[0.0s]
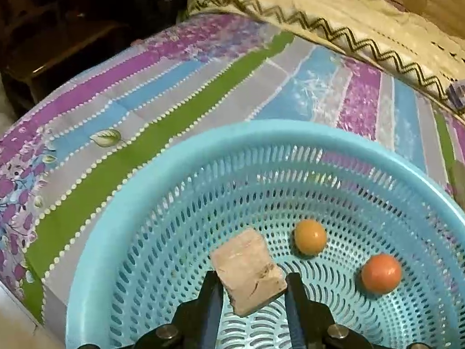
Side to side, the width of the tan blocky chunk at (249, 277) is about 2.3 centimeters.
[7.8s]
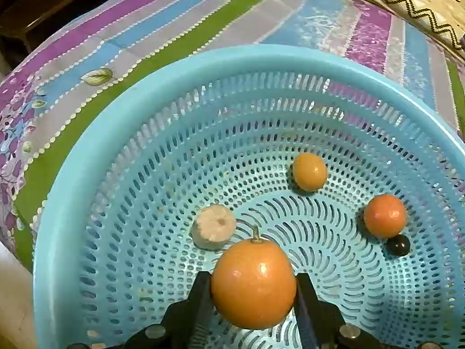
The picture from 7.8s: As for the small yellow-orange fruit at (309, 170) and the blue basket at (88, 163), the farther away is the small yellow-orange fruit.
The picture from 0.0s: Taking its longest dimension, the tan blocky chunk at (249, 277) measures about 3.3 centimeters.
